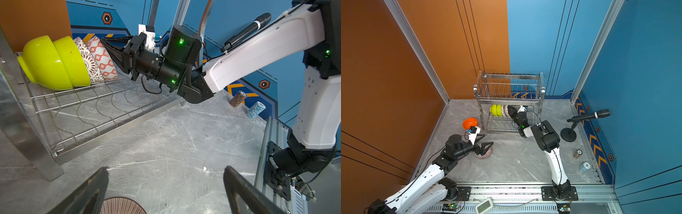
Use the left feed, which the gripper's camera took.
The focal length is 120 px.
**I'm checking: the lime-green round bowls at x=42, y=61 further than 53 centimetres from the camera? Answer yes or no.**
No.

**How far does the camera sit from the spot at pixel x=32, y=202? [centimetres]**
18.3 centimetres.

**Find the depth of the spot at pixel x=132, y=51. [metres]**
0.247 metres.

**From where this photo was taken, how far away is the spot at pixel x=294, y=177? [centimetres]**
37.3 centimetres.

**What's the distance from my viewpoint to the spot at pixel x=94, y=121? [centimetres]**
30.1 centimetres.

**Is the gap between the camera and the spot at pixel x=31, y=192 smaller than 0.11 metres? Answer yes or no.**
No.

